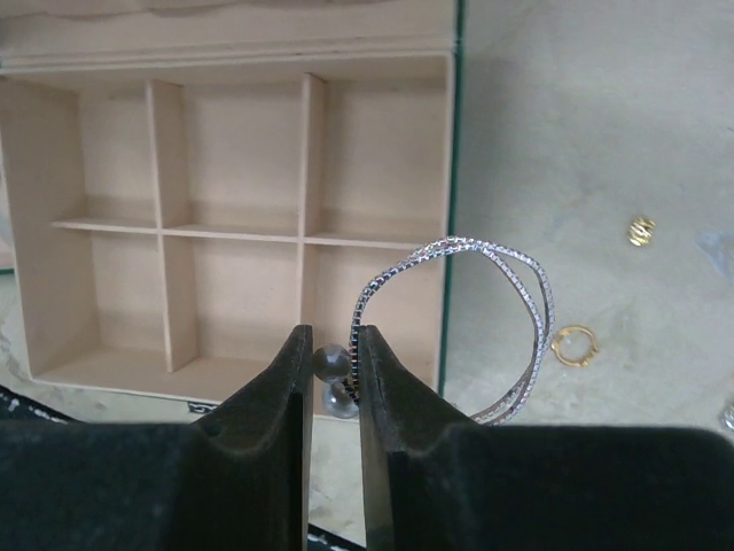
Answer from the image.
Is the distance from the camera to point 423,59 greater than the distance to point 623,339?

no

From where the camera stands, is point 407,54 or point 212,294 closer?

point 407,54

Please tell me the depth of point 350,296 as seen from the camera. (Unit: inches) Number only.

11.1

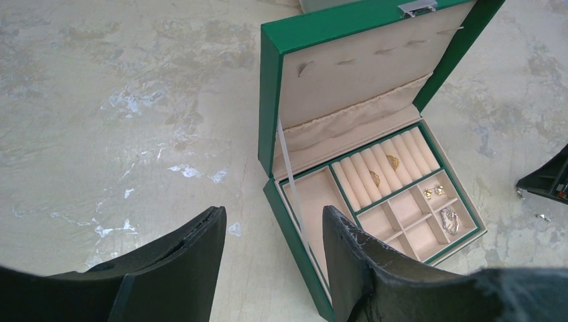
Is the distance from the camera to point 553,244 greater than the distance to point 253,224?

yes

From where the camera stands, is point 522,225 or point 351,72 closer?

point 351,72

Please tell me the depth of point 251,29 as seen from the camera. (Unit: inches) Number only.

17.2

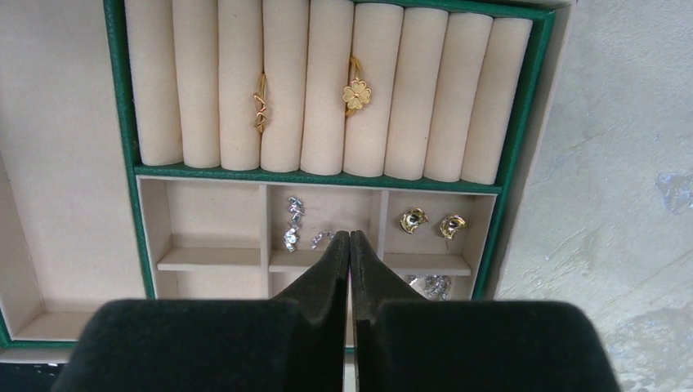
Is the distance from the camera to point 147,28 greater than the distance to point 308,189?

no

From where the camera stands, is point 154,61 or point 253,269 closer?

point 154,61

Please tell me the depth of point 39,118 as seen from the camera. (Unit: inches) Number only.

5.5

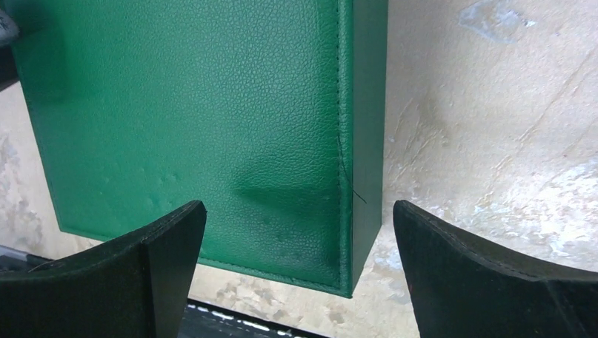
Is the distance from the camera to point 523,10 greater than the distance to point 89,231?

no

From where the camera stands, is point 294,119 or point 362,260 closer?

point 294,119

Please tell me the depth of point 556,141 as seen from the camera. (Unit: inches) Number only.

7.0

